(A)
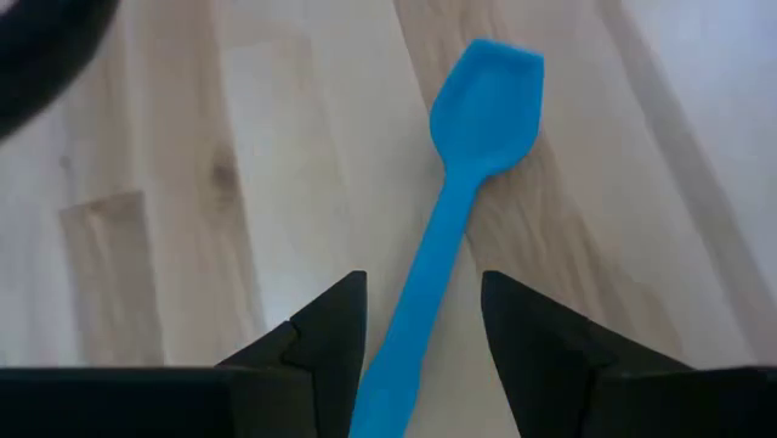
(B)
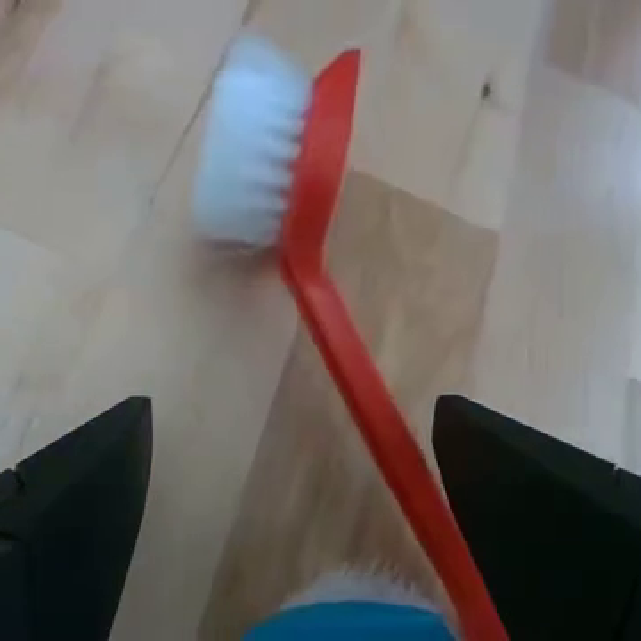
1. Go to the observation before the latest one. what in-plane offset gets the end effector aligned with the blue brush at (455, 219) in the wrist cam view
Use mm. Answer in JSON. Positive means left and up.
{"left_mm": -14, "up_mm": 5}
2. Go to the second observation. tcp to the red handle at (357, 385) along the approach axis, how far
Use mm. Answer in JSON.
{"result_mm": 7}
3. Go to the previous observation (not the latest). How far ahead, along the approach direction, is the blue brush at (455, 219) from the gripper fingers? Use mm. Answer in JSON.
{"result_mm": 46}
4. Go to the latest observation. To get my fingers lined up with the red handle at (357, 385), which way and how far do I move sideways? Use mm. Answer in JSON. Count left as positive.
{"left_mm": -12}
